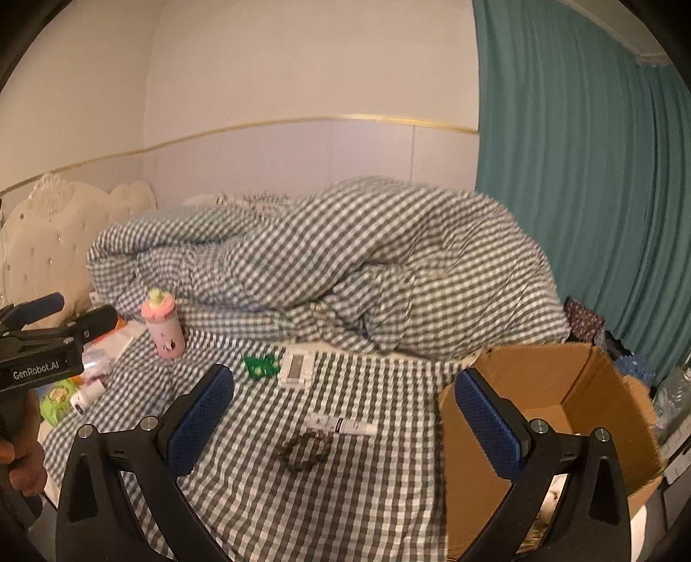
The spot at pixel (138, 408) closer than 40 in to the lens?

yep

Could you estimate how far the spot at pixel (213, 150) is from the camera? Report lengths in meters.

1.234 m

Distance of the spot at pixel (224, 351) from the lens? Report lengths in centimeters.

54.1 cm

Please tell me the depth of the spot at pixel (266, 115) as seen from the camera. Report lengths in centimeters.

112.8 cm

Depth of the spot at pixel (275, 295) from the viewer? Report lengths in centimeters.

54.1 cm

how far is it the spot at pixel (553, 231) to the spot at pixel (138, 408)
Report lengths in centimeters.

194.4 cm

